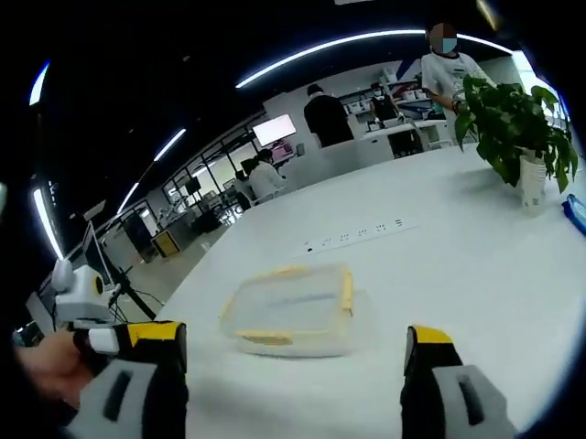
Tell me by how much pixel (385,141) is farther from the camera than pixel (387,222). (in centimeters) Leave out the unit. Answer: 179.1
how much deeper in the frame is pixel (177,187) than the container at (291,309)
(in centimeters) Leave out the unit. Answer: 492.4
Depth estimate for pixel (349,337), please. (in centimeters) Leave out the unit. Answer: 21.6
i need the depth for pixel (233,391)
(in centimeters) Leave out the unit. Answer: 19.2
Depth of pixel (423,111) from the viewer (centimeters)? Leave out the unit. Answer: 311.8
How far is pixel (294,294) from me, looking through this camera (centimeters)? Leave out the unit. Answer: 33.3
